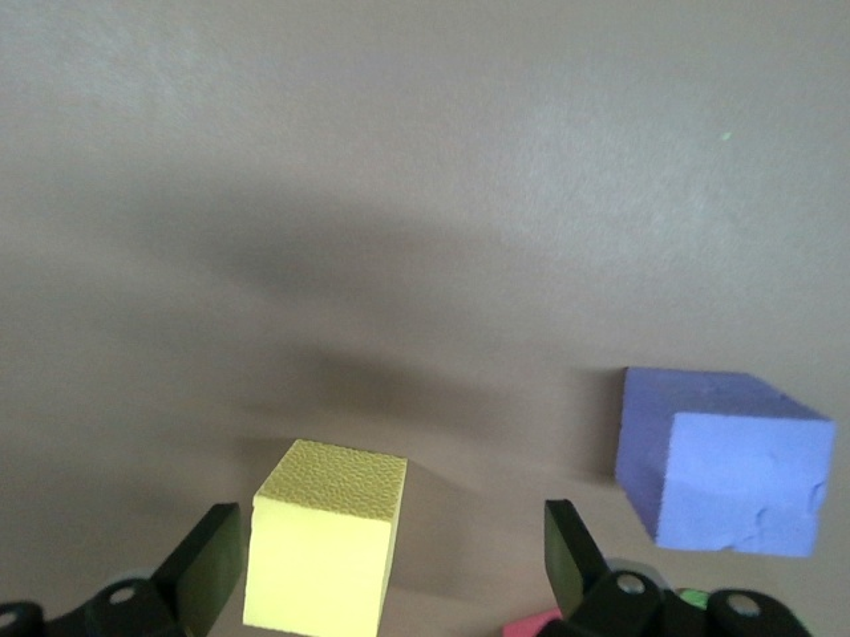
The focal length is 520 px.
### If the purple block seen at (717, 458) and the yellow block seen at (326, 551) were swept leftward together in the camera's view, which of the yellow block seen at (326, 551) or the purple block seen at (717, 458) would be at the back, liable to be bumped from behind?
the purple block

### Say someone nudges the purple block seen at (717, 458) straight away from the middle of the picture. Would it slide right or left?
right

